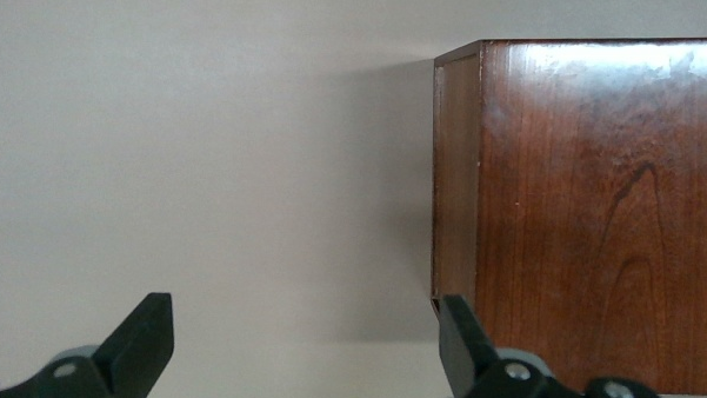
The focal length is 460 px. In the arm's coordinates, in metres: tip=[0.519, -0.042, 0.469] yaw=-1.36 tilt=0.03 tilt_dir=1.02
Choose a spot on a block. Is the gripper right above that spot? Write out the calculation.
Block: pixel (569, 152)
Where the gripper would land: (334, 167)
Offset right in the picture: about 0.223 m
Offset up in the picture: about 0.036 m
Picture right, in the arm's axes = (cos(yaw), sin(yaw)) = (cos(-1.36), sin(-1.36)) = (0.209, -0.978)
Picture up, in the arm's axes = (-sin(yaw), cos(yaw)) = (0.978, 0.209)
Move = offset right * picture right + offset up * picture up = 0.223 * (0.209, -0.978) + 0.036 * (0.978, 0.209) = (0.082, -0.211) m
Goal = tip + move = (0.519, -0.042) + (0.082, -0.211) = (0.601, -0.253) m
Distance to move = sqrt(0.082^2 + (-0.211)^2) = 0.226 m
Lined up (within 0.02 m)? 0.226 >= 0.02, so no
